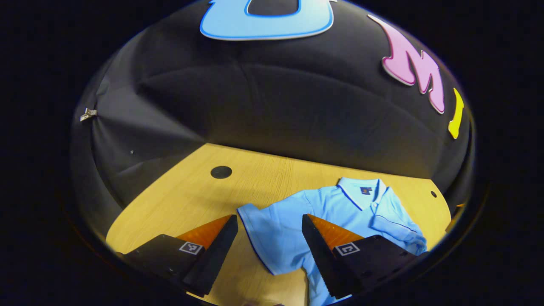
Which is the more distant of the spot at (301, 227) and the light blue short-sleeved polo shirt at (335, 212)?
light blue short-sleeved polo shirt at (335, 212)
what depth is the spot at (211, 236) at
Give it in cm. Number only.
8.7
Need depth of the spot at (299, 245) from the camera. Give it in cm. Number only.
15.9
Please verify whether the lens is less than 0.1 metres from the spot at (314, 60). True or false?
false
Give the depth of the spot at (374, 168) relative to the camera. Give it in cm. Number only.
35.2
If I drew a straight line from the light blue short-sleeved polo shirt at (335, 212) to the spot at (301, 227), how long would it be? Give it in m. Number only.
0.090
